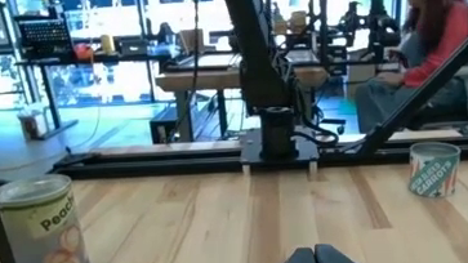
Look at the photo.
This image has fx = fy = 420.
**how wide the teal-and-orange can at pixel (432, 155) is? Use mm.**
Roughly 59 millimeters.

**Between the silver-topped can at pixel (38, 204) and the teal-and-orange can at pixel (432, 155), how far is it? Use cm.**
Roughly 46.5 centimeters.

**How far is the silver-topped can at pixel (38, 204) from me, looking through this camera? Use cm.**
Roughly 36.9 centimeters.

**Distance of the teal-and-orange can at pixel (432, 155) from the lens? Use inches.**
Roughly 21.9 inches.

